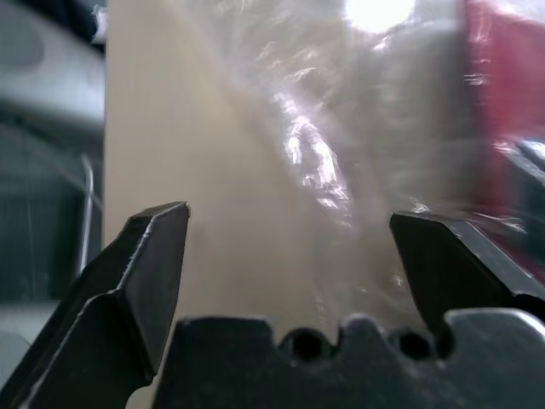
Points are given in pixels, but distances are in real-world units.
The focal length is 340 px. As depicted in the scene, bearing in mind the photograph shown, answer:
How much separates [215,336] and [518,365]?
0.04m

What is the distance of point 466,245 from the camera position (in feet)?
0.22

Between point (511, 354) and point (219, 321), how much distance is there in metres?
0.04

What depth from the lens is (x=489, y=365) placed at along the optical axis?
0.04 metres

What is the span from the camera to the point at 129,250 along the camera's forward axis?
0.07 meters

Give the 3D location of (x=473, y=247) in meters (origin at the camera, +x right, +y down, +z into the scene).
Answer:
(0.041, 0.009, 0.066)

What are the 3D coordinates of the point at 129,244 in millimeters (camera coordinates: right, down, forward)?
(-28, 8, 69)

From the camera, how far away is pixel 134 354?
0.07 m

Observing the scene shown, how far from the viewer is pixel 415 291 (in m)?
0.09

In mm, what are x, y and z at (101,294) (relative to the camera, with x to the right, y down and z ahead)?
(-28, 15, 57)

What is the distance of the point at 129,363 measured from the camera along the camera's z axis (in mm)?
64

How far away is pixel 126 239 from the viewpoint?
0.07 m

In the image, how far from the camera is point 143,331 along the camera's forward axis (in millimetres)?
63

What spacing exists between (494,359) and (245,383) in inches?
1.36

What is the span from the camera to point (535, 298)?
5.6 centimetres
